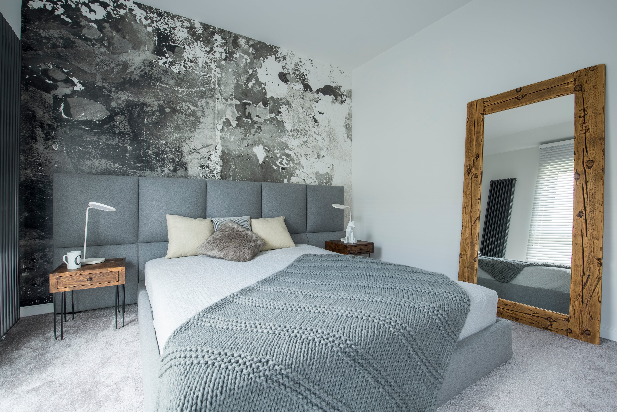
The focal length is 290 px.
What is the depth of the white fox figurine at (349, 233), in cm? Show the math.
Opposite edges: (350, 219), (350, 243)
Actual size ≈ 29.4 cm
Size in pixels = 243 − 219 = 24 px
Distance = focal length × actual size ÷ size in pixels = 290 × 29.4 ÷ 24 = 355.2 cm
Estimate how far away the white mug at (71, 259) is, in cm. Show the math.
Opposite edges: (62, 259), (82, 259)
Actual size ≈ 14.4 cm
Size in pixels = 82 − 62 = 20 px
Distance = focal length × actual size ÷ size in pixels = 290 × 14.4 ÷ 20 = 208.8 cm
